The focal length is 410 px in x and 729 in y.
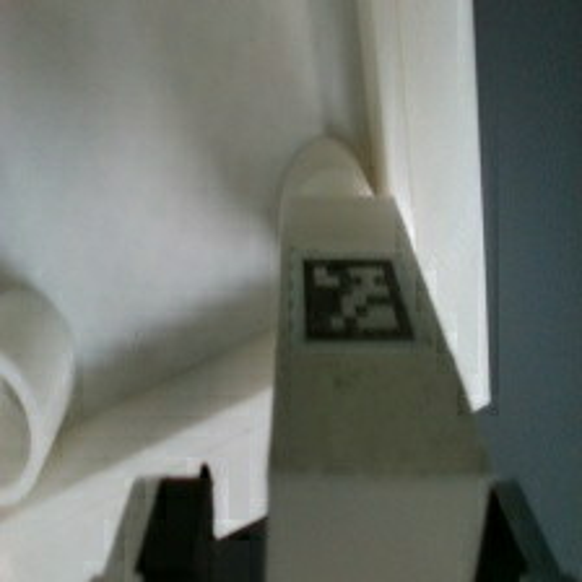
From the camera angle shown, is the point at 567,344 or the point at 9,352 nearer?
the point at 9,352

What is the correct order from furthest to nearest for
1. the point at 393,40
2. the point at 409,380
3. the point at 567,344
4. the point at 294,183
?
the point at 567,344 > the point at 294,183 > the point at 393,40 > the point at 409,380

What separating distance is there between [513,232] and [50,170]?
0.17 metres

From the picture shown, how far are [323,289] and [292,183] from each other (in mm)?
57

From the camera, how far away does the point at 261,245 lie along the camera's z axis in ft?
0.49

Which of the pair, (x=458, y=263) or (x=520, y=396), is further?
(x=520, y=396)

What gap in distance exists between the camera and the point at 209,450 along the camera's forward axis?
0.450 ft

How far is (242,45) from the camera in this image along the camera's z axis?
0.14 meters

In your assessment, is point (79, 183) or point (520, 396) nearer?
point (79, 183)

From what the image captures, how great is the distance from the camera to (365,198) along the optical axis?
10.9 cm

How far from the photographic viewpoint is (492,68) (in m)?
0.14

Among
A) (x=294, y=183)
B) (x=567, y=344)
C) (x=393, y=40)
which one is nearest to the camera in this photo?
(x=393, y=40)

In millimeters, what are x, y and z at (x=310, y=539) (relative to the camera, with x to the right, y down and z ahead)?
(2, 21, 60)

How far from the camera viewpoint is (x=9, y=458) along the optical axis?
0.14 meters

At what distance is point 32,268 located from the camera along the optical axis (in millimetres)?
145

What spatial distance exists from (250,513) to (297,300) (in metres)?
0.07

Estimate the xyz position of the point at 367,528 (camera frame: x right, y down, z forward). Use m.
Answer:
(0.011, 0.020, 0.060)

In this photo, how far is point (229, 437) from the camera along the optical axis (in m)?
0.14

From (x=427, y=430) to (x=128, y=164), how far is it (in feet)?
0.38

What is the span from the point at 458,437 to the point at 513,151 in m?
0.11

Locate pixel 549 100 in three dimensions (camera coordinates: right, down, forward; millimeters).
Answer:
(91, -37, 147)

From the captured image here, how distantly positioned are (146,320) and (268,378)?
50mm

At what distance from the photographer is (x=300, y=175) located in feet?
0.44
